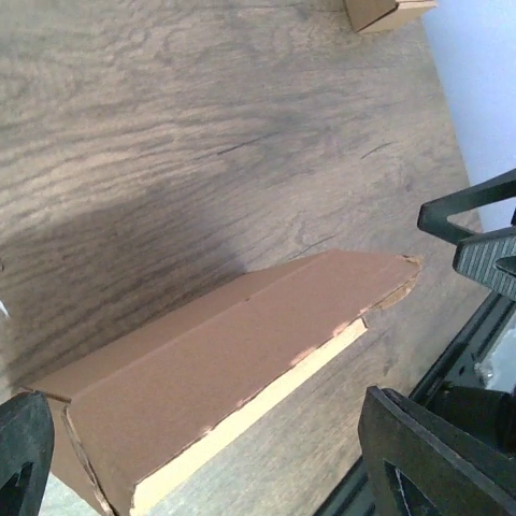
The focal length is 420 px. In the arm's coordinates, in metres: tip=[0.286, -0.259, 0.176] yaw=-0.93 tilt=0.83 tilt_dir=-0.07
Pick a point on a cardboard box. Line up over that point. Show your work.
Cardboard box: pixel (151, 405)
Going straight down, the gripper lands at: (73, 377)
Offset right in the picture ~ 0.015 m
Offset up in the picture ~ -0.007 m
Picture right, in the arm's axes = (cos(yaw), sin(yaw)) = (cos(-0.93), sin(-0.93)) = (0.598, -0.802)
Picture up, in the arm's axes = (-sin(yaw), cos(yaw)) = (0.802, 0.598)
Move = offset right * picture right + offset up * picture up = 0.015 * (0.598, -0.802) + (-0.007) * (0.802, 0.598) = (0.003, -0.016) m
Target = tip + move = (0.286, -0.259) + (0.003, -0.016) = (0.289, -0.275) m
Length of the move = sqrt(0.003**2 + (-0.016)**2) = 0.016 m
Lined up already (within 0.02 m)? 0.016 < 0.02, so yes
